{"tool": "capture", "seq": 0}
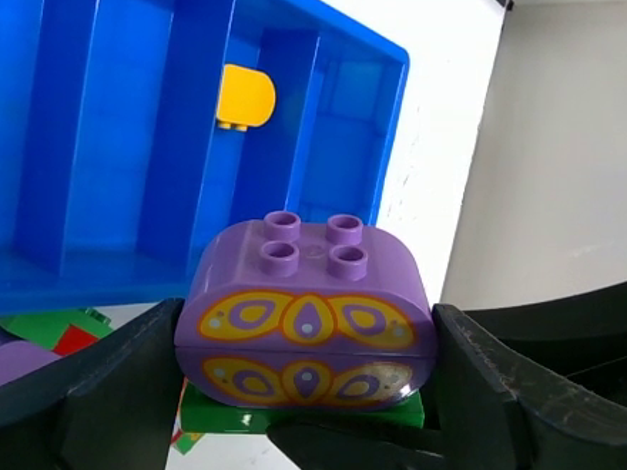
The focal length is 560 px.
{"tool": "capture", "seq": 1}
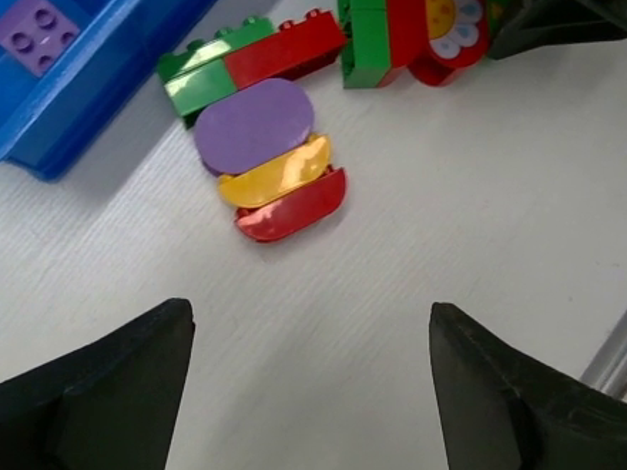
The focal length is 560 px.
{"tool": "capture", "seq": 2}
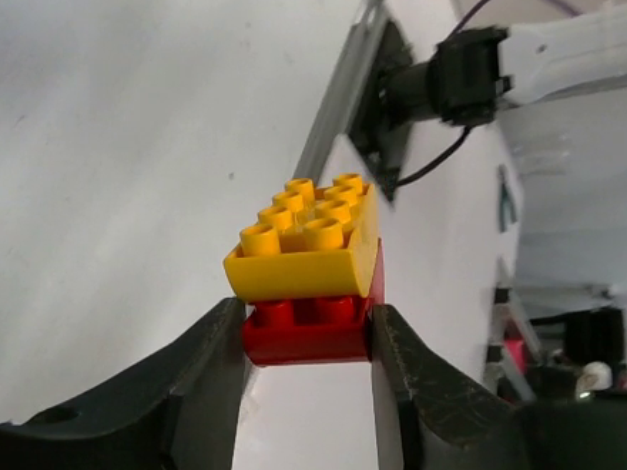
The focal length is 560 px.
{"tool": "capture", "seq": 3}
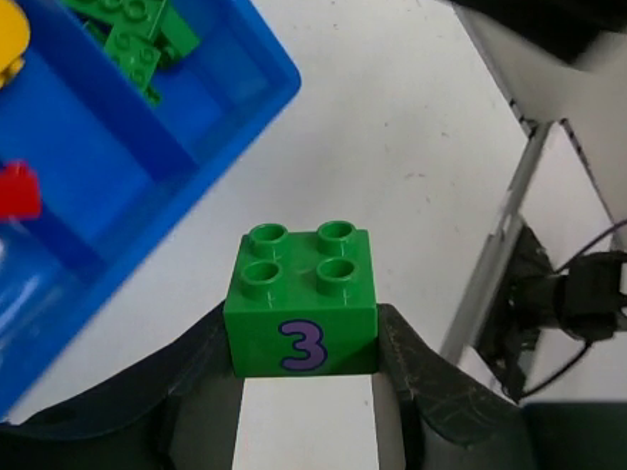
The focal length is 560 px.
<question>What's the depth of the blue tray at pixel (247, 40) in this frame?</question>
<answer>around 36.4cm</answer>
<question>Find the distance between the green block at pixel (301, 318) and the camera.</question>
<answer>around 11.7cm</answer>
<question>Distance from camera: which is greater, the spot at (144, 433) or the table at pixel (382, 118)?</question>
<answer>the table at pixel (382, 118)</answer>
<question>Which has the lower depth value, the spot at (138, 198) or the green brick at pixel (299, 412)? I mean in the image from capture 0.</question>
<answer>the green brick at pixel (299, 412)</answer>
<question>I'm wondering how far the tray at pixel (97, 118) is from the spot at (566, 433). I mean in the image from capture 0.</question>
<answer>around 34.7cm</answer>
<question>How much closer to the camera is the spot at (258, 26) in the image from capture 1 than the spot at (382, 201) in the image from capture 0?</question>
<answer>34.5cm</answer>
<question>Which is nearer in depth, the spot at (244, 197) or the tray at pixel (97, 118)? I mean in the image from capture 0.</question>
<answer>the tray at pixel (97, 118)</answer>
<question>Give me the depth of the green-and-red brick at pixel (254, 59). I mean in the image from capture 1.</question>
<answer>around 29.0cm</answer>
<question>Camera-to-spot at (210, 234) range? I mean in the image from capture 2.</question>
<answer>around 39.5cm</answer>
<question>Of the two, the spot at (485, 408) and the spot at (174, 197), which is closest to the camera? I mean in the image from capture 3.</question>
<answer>the spot at (485, 408)</answer>
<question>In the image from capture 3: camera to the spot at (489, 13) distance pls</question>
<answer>around 22.0cm</answer>
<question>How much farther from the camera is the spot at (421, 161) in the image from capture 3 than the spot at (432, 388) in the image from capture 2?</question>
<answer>49.9cm</answer>
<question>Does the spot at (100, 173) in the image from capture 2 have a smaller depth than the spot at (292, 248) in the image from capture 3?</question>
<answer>no</answer>
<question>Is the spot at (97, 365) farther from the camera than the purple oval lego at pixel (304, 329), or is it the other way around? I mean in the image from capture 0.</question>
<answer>the purple oval lego at pixel (304, 329)</answer>
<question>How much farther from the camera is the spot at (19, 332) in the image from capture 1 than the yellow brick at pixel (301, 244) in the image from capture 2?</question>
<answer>15.9cm</answer>
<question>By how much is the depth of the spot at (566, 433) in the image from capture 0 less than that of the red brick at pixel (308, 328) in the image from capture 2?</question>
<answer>7.5cm</answer>
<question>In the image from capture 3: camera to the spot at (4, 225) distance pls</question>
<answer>around 31.7cm</answer>
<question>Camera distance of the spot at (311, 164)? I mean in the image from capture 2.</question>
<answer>around 50.5cm</answer>
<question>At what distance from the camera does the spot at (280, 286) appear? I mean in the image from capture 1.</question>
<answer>around 31.9cm</answer>
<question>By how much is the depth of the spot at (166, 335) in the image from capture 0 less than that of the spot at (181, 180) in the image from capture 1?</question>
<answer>18.5cm</answer>
